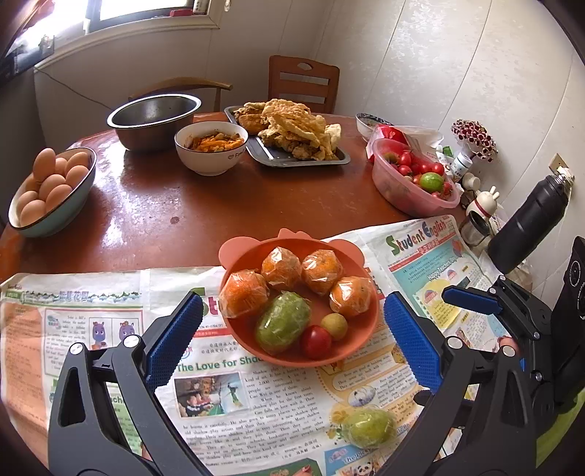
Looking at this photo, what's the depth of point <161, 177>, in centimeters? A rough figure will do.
Roughly 30 cm from the viewpoint.
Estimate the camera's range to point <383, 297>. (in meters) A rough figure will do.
Roughly 0.25 m from the viewpoint.
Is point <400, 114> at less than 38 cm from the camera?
No
